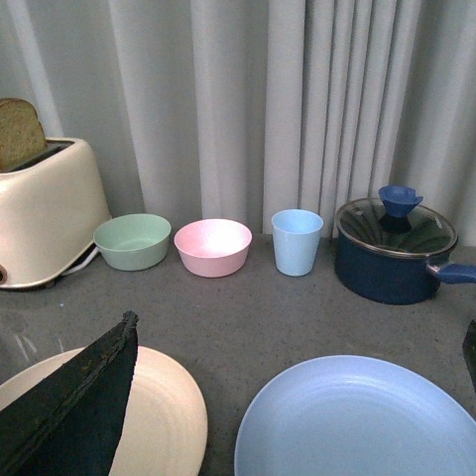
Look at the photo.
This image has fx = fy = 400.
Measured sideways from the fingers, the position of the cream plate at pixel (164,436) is 10 centimetres to the left.
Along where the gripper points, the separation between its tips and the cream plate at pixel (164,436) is 14 centimetres.
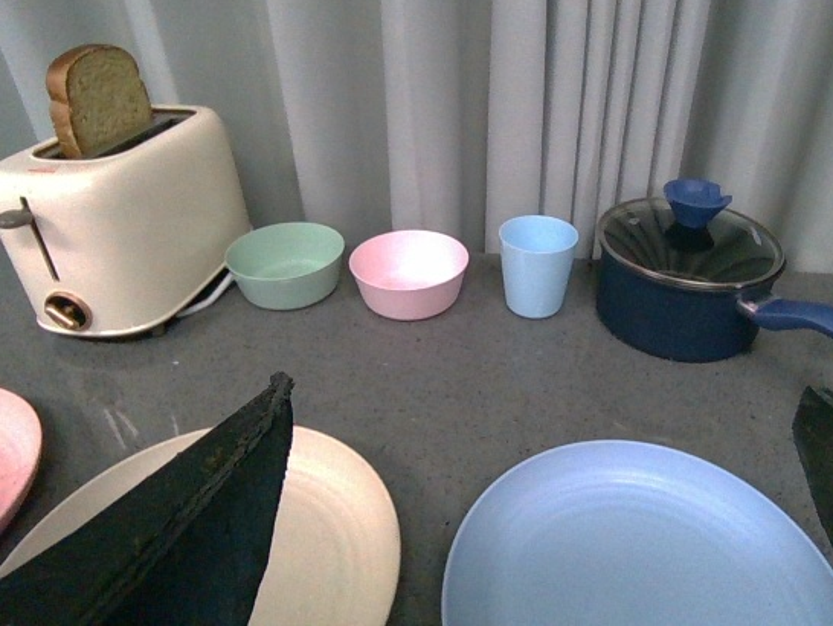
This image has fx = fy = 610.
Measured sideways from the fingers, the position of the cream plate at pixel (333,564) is 10 centimetres to the left.
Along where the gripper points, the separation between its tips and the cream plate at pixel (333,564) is 14 centimetres.
